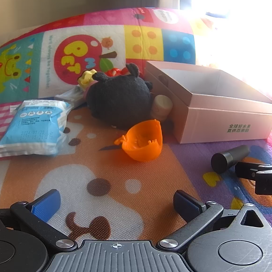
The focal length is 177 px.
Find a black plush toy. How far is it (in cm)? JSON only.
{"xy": [119, 100], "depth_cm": 21.3}
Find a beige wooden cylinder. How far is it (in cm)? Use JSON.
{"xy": [162, 106], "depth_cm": 21.9}
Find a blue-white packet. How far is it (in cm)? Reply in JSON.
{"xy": [33, 128], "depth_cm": 17.8}
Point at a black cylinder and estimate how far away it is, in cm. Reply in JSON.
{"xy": [229, 158], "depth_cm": 16.4}
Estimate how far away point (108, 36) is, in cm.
36.1
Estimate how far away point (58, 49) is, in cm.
34.7
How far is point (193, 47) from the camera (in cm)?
39.5
